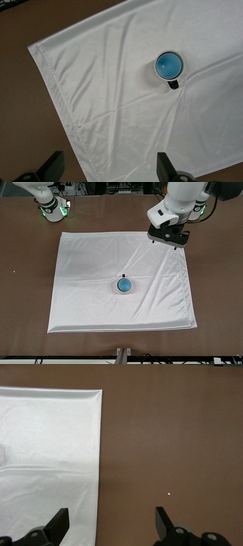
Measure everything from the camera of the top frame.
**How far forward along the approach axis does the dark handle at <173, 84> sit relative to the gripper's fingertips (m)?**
around 0.346 metres

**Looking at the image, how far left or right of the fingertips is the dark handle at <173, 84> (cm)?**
17.7 centimetres right

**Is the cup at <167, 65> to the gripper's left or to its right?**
right

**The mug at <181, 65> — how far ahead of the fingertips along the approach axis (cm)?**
around 33.3 centimetres

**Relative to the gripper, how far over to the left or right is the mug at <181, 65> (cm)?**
19.6 centimetres right

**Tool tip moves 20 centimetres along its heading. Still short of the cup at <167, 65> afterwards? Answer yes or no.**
yes

